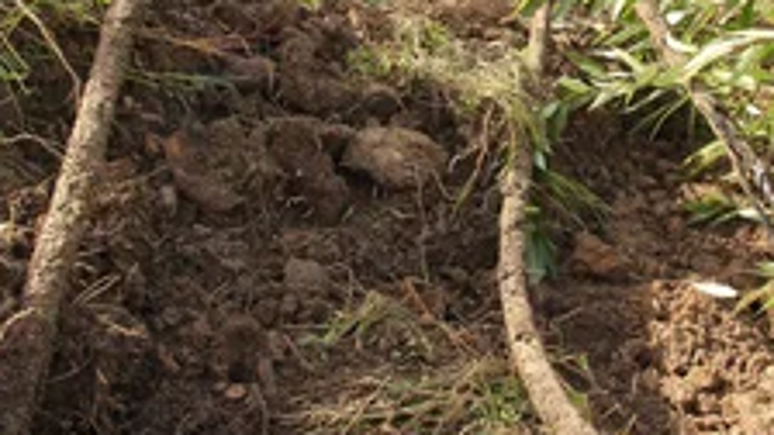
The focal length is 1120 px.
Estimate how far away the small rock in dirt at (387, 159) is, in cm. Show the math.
Edge pixels: (345, 143), (443, 175)
Physical size ~ 20.9 cm
Apparent size = sqrt((443 - 345)**2 + (175 - 143)**2) = 103 px
Depth = focal length * physical size / apparent size = 1120 * 20.9 / 103 = 227.3 cm
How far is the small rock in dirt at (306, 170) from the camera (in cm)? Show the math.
Edge pixels: (280, 117), (331, 223)
Physical size ~ 23.3 cm
Apparent size = sqrt((331 - 280)**2 + (223 - 117)**2) = 118 px
Depth = focal length * physical size / apparent size = 1120 * 23.3 / 118 = 221.2 cm
